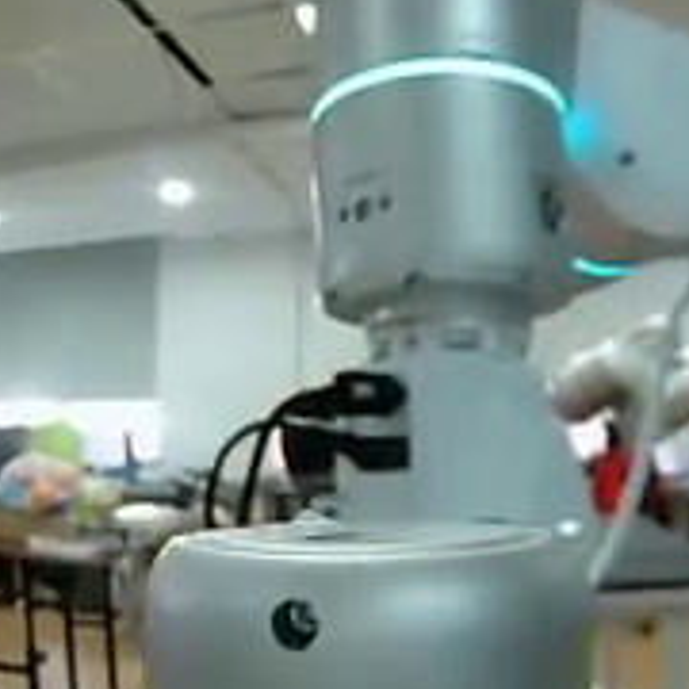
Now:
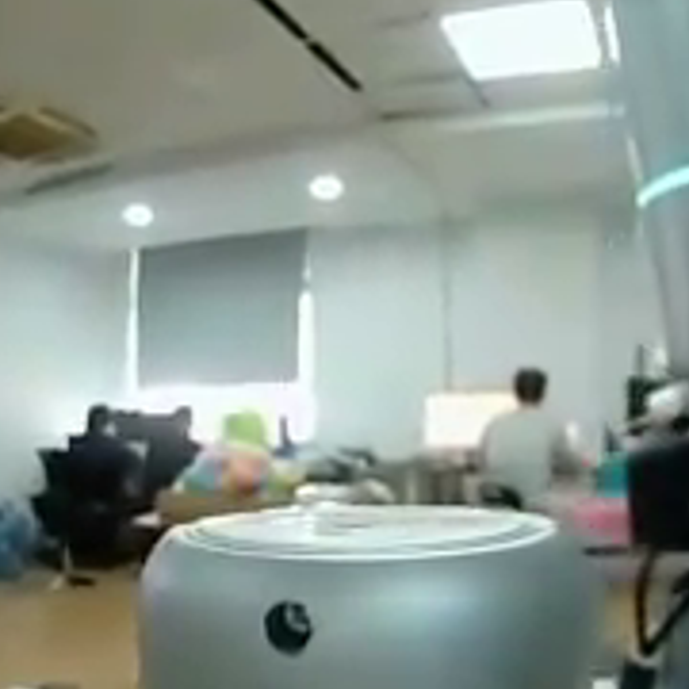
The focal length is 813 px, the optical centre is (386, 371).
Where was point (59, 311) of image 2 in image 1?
out of view
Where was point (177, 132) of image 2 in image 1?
[23, 127]
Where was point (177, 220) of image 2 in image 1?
[27, 224]
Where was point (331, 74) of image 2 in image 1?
[179, 67]
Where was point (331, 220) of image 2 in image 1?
[182, 228]
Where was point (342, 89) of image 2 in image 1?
[192, 84]
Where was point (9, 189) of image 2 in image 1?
out of view
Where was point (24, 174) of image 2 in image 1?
out of view
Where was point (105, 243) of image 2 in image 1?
out of view
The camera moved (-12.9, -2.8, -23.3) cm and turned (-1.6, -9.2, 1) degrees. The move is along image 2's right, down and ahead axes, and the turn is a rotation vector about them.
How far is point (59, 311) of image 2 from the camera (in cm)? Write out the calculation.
In image 1: out of view, so can't triangulate
Depth ≈ 567.7 cm
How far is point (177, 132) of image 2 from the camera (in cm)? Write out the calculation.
In image 1: (23, 127)
Lens distortion: too large to triangulate
Depth ≈ 420.0 cm
